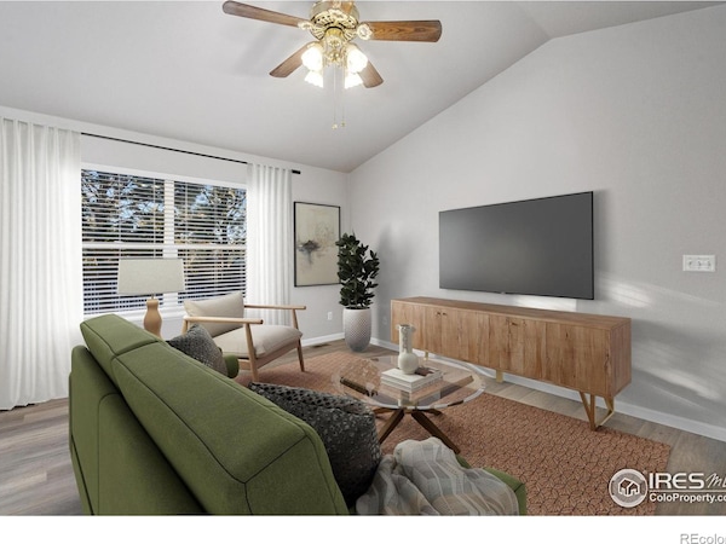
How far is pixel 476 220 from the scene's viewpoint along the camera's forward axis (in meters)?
3.72

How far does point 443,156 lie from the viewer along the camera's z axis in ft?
13.3

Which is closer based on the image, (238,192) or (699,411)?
(699,411)

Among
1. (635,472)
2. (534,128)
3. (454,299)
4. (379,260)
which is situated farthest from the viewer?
(379,260)

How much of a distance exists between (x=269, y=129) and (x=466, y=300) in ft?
8.75

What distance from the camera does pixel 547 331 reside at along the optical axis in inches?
108

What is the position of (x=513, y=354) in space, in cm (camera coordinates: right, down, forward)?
(118, 65, 296)

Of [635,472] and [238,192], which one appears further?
[238,192]

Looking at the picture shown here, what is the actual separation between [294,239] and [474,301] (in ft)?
7.52

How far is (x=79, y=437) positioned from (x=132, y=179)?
112 inches

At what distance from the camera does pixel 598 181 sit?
290 cm

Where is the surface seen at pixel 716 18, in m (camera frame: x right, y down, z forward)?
(2.24, -1.60, 2.36)

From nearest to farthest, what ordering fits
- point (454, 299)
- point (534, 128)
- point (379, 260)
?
point (534, 128) → point (454, 299) → point (379, 260)

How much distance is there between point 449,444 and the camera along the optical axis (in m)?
2.28

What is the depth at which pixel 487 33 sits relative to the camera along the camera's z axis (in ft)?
9.69

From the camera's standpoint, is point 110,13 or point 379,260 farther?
point 379,260

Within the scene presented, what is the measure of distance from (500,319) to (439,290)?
1.17m

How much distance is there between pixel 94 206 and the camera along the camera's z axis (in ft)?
11.5

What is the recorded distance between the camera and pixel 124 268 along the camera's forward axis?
2.82m

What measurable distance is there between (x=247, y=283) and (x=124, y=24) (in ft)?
8.52

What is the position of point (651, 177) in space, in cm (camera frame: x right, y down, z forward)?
(203, -67, 263)

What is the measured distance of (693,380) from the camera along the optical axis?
8.25 feet

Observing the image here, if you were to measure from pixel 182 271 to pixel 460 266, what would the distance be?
8.49 feet
